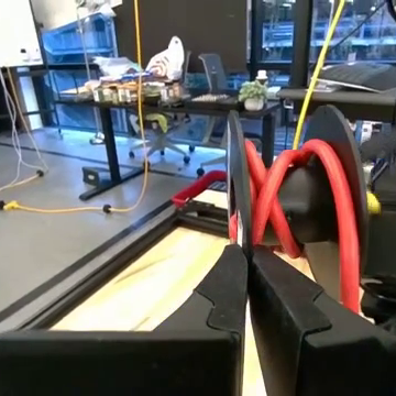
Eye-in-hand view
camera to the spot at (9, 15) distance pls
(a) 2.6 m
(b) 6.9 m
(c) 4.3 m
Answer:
c
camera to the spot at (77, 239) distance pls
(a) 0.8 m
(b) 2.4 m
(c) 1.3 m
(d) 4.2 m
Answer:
b
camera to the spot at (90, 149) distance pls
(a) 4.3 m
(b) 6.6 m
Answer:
a
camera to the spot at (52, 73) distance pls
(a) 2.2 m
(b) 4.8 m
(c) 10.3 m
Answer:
b
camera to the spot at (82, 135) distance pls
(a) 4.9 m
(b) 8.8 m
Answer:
a
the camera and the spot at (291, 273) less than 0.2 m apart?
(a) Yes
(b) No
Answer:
a
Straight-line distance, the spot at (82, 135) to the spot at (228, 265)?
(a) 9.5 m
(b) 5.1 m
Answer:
b
